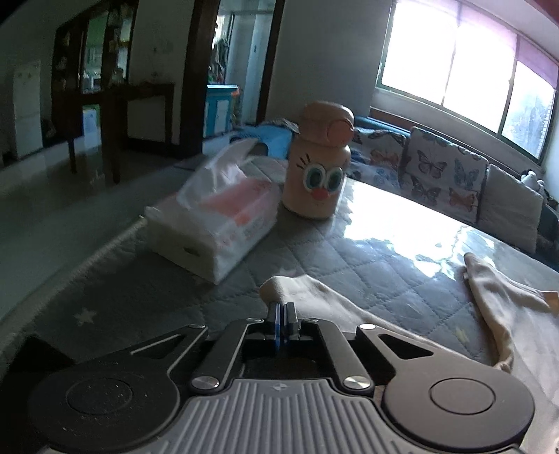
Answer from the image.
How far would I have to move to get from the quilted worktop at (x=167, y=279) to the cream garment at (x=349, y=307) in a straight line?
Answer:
~0.16 m
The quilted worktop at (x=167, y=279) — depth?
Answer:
~0.22 m
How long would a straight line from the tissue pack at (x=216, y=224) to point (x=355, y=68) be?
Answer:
~1.87 m
